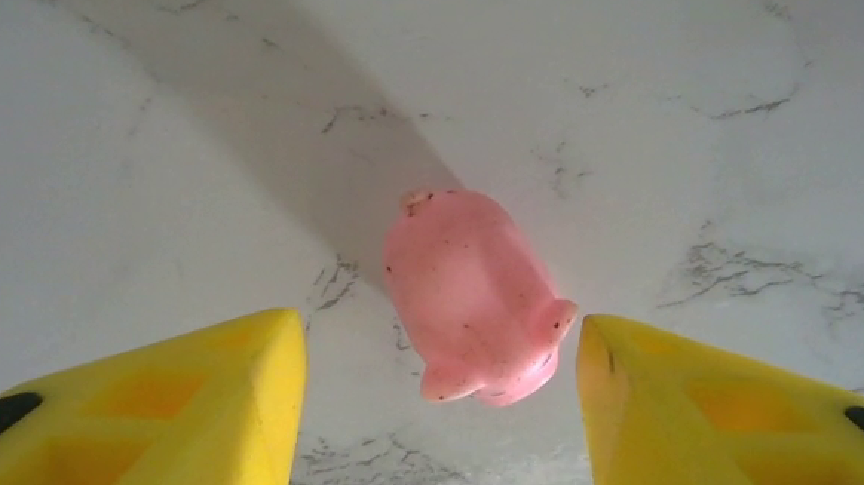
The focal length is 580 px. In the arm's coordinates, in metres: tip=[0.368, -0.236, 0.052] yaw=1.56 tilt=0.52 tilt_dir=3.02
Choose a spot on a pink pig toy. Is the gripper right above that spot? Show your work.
Pink pig toy: at (481, 313)
Spot straight below the gripper: (440, 321)
Error right in the picture: about 0.008 m
Error up in the picture: about 0.001 m
Picture right, in the arm's axes = (cos(yaw), sin(yaw)) = (cos(1.56), sin(1.56)) = (0.011, 1.000)
Picture up, in the arm's axes = (-sin(yaw), cos(yaw)) = (-1.000, 0.011)
Move = error right * picture right + error up * picture up = 0.008 * (0.011, 1.000) + 0.001 * (-1.000, 0.011) = (-0.001, 0.008) m
New position = tip + move = (0.368, -0.236) + (-0.001, 0.008) = (0.367, -0.228) m
Distance to move = sqrt((-0.001)^2 + 0.008^2) = 0.008 m
Lined up (within 0.02 m)? 0.008 < 0.02, so yes
